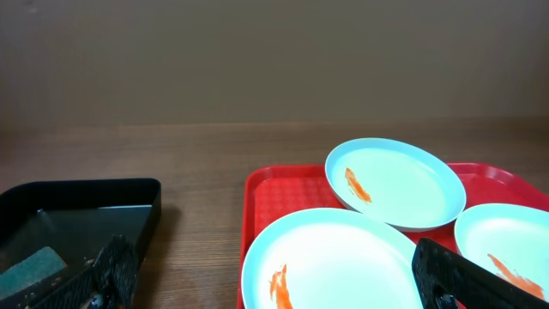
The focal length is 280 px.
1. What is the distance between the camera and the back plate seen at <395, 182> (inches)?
I'd estimate 16.2 inches.
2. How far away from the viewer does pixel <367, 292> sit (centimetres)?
It's roughly 26.4 centimetres from the lens.
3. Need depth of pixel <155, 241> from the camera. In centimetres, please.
It's roughly 31.9 centimetres from the lens.
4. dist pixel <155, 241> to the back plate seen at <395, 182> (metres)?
Around 0.334 metres.
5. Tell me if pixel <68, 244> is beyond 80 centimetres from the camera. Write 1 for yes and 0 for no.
0
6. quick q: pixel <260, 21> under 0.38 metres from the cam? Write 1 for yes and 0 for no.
0
